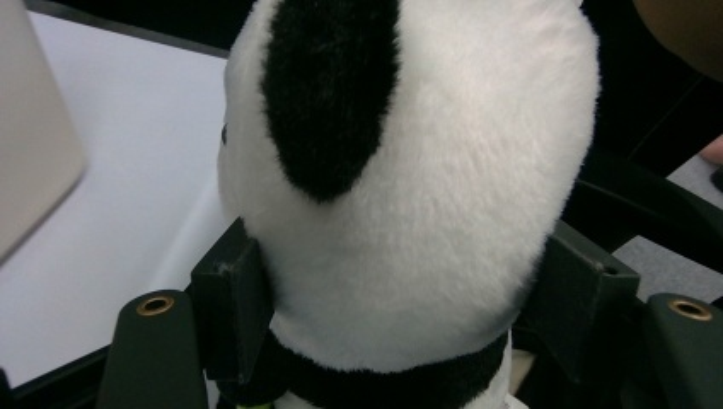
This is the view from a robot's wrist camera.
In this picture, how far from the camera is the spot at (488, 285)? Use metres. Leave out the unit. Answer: 0.096
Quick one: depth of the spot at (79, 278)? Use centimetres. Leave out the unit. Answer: 23.0
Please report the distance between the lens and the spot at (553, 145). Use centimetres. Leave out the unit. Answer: 8.8
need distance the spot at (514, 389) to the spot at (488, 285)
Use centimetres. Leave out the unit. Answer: 32.9
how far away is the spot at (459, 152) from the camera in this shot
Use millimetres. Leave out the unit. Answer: 83
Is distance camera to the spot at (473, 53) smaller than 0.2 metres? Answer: Yes
